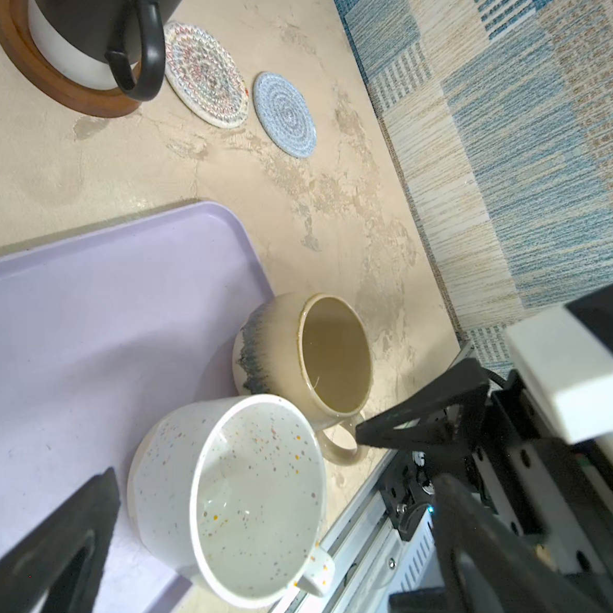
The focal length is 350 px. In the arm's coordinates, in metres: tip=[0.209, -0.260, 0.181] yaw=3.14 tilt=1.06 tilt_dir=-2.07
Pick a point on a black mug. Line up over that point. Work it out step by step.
Black mug: at (114, 29)
Going straight down, the gripper lands at: (90, 478)
Error right in the image ~ -0.052 m (measured in the arm's xy plane; from this camera angle, the point appears right of the landing spot)
Error up in the image ~ 0.240 m
Image right, in the arm's axes = (cos(yaw), sin(yaw)) = (cos(3.14), sin(3.14)) = (-1.000, 0.002)
Image up, in the arm's axes = (-sin(yaw), cos(yaw)) = (-0.002, -1.000)
Move = error right * image right + error up * image up = -0.052 * (-1.000, 0.002) + 0.240 * (-0.002, -1.000) = (0.052, -0.240) m
Target = tip + move = (0.209, -0.260) + (0.052, -0.240) = (0.261, -0.500) m
Length of the move = sqrt(0.052**2 + (-0.240)**2) = 0.246 m
Lined up to begin with (within 0.02 m)? 0.246 >= 0.02, so no
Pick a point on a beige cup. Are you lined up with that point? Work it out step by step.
Beige cup: at (301, 356)
Going straight down, the gripper lands at: (90, 478)
Error right in the image ~ 0.088 m
Error up in the image ~ 0.065 m
Image right, in the arm's axes = (cos(yaw), sin(yaw)) = (cos(3.14), sin(3.14)) = (-1.000, 0.002)
Image up, in the arm's axes = (-sin(yaw), cos(yaw)) = (-0.002, -1.000)
Move = error right * image right + error up * image up = 0.088 * (-1.000, 0.002) + 0.065 * (-0.002, -1.000) = (-0.088, -0.065) m
Target = tip + move = (0.209, -0.260) + (-0.088, -0.065) = (0.121, -0.325) m
Length of the move = sqrt((-0.088)**2 + (-0.065)**2) = 0.109 m
Lined up (within 0.02 m)? 0.109 >= 0.02, so no
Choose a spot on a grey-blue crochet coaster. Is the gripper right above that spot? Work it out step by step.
Grey-blue crochet coaster: at (280, 107)
Going straight down, the gripper lands at: (90, 478)
Error right in the image ~ 0.142 m
Error up in the image ~ 0.381 m
Image right, in the arm's axes = (cos(yaw), sin(yaw)) = (cos(3.14), sin(3.14)) = (-1.000, 0.002)
Image up, in the arm's axes = (-sin(yaw), cos(yaw)) = (-0.002, -1.000)
Move = error right * image right + error up * image up = 0.142 * (-1.000, 0.002) + 0.381 * (-0.002, -1.000) = (-0.143, -0.381) m
Target = tip + move = (0.209, -0.260) + (-0.143, -0.381) = (0.066, -0.641) m
Length of the move = sqrt((-0.143)**2 + (-0.381)**2) = 0.407 m
Lined up (within 0.02 m)? 0.407 >= 0.02, so no
